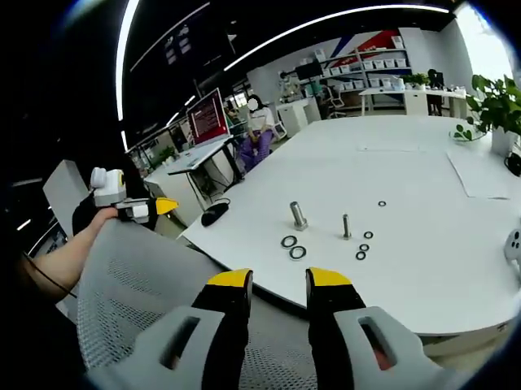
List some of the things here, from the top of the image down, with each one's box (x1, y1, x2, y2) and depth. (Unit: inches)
computer monitor: [295, 61, 323, 80], 127.5 in
white storage bin: [369, 78, 380, 88], 140.1 in
computer monitor: [187, 89, 230, 145], 31.0 in
large silver bolt: [290, 202, 308, 231], 14.9 in
black computer mouse: [201, 203, 229, 227], 21.8 in
large silver bolt: [343, 214, 352, 240], 12.2 in

